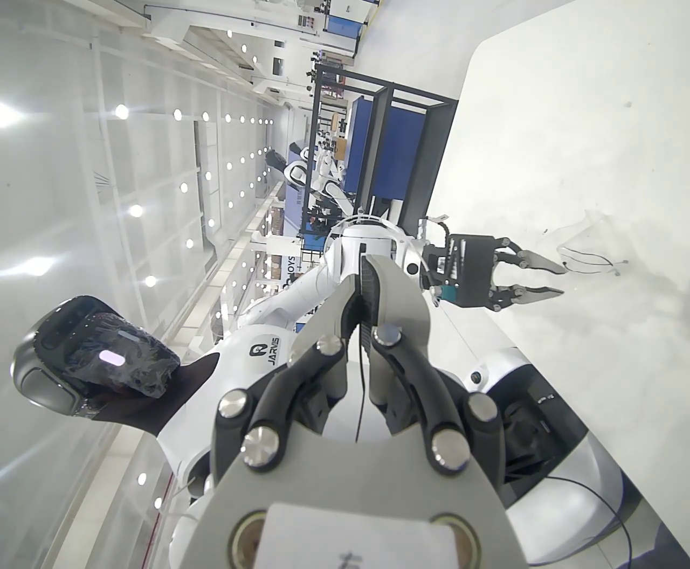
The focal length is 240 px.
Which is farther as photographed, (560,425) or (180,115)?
(180,115)

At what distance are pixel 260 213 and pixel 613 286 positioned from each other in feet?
19.562

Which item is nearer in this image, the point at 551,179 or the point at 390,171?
the point at 551,179

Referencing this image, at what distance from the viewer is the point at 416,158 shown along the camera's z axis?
165.5cm

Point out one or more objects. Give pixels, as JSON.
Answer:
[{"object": "thin black strip", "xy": [363, 391]}]

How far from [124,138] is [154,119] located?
25.56 inches

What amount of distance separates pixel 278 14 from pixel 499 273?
5335mm

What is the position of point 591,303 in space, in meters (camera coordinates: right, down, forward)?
(0.329, 0.054, 0.350)

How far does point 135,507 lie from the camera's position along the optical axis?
3001mm

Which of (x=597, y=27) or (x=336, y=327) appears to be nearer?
(x=336, y=327)

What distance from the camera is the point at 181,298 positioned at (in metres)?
4.331

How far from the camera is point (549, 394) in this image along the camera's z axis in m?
0.793

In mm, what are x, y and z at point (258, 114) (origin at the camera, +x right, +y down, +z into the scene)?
(-2391, -3393, 5378)

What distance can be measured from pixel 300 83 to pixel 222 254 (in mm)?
3955

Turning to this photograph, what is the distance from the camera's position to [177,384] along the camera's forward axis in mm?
470

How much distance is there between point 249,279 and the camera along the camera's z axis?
5222 millimetres

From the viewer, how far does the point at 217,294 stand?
14.969 ft

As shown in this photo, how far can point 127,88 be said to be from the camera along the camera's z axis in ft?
9.828
